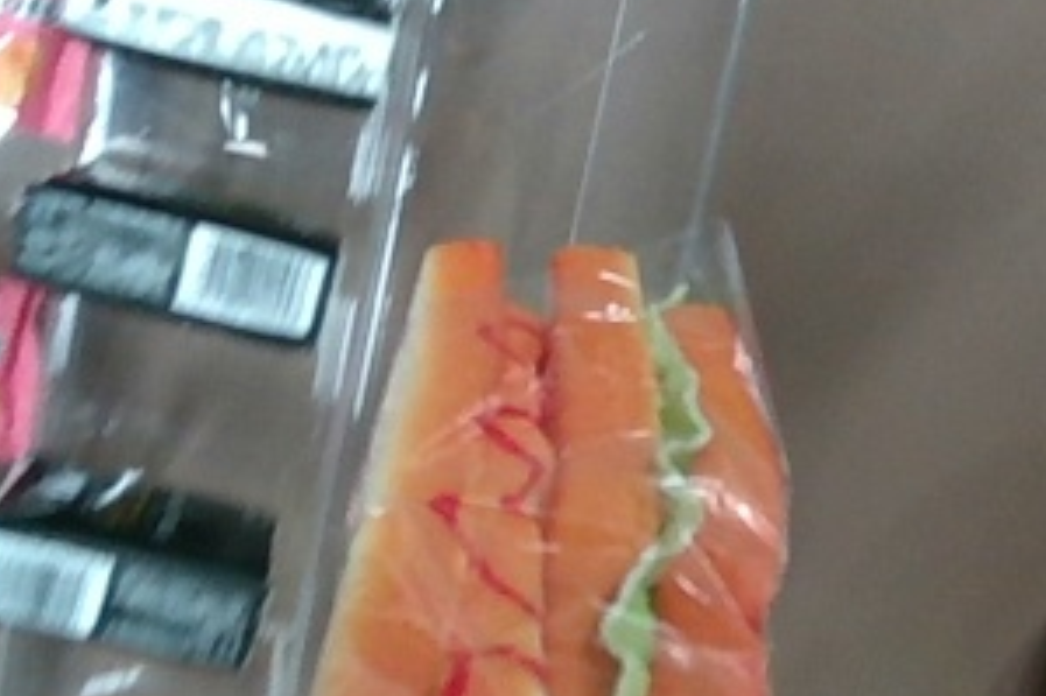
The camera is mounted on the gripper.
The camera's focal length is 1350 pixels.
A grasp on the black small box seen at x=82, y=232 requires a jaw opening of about 2.6 centimetres.
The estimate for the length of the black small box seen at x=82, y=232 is 7.2 centimetres.
